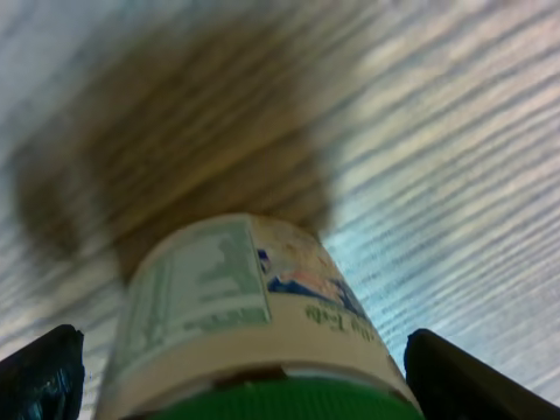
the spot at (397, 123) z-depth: 11.3 centimeters
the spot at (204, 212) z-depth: 11.0 centimeters
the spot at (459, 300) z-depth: 14.7 centimeters
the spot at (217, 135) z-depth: 10.2 centimeters
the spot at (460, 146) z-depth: 12.0 centimeters
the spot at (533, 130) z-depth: 12.3 centimeters
